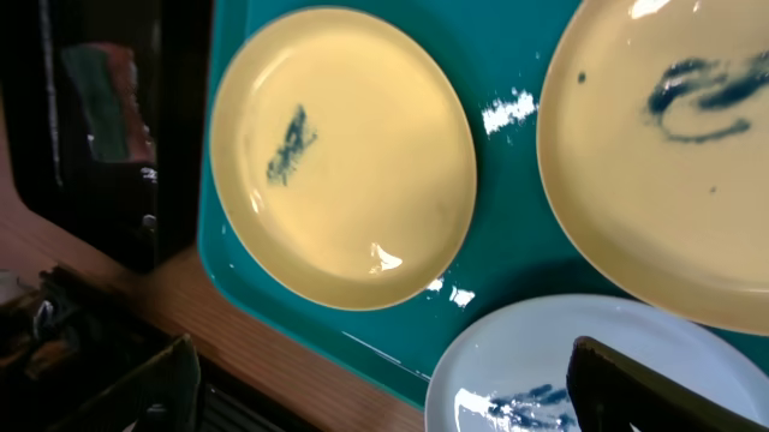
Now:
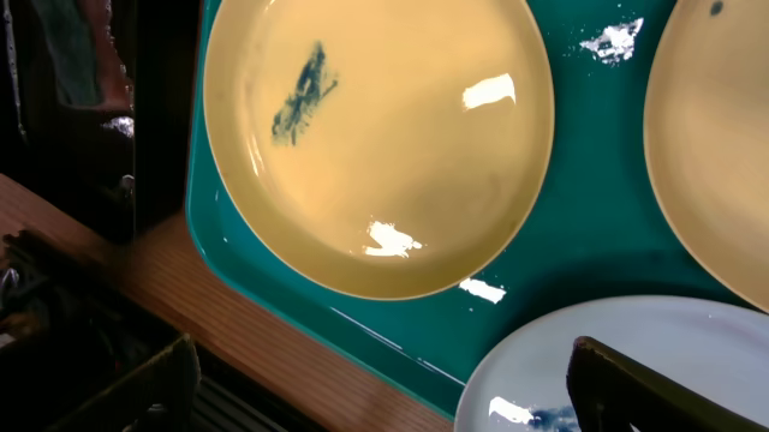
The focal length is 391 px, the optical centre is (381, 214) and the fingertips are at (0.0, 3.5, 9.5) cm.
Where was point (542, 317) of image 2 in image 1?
[487, 316]
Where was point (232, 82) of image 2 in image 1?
[233, 136]
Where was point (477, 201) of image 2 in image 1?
[429, 225]
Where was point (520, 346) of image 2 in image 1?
[475, 342]
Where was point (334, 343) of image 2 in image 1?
[324, 350]
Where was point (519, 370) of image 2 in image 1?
[478, 364]
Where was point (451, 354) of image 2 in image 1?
[423, 354]
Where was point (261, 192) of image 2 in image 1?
[260, 225]
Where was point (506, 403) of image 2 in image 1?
[469, 394]
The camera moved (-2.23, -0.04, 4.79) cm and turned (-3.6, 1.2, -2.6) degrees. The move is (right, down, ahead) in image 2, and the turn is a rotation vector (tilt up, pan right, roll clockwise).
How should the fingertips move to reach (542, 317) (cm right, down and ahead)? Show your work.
Same point in image 1: (487, 316)
Lens distortion: small
Without the rotation = (487, 316) rotated by (3.6, -1.2, 2.6) degrees = (473, 294)
Disparity in x = 473 - 542 = -69 px
Pixels from centre = 473 - 381 = 92 px
Depth = (focal length × move right - pixels from centre × move ahead) / disparity = (391 × (-2.23) - 92 × 4.79) / (-69) = (-871.93 - 440.68) / (-69) = -1312.61 / (-69) = 19.0 cm
Right of the camera = (x - centre x) × depth / focal length = (542 - 381) × 19.0 / 391 = 7.8 cm
Down from the camera = (y - centre y) × depth / focal length = (317 - 214) × 19.0 / 391 = 5.0 cm
From the fingertips = (right, down, depth) - fingertips = (7.8, 5.0, 19.0) - (0.0, 3.5, 9.5) = (7.8, 1.5, 9.5) cm
Between the fingers? no
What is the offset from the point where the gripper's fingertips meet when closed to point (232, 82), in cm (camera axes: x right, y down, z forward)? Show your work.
Same point in image 1: (233, 136)
Lens distortion: small, but the point shifts too little to triangulate reliably
Estimated depth ≈ 22.4 cm
Right of the camera = (x - centre x) × depth / focal length = (232 - 381) × 22.4 / 391 = -8.5 cm
Down from the camera = (y - centre y) × depth / focal length = (82 - 214) × 22.4 / 391 = -7.6 cm
From the fingertips = (right, down, depth) - fingertips = (-8.5, -7.6, 22.4) - (0.0, 3.5, 9.5) = (-8.5, -11.1, 12.9) cm
Between the fingers? no
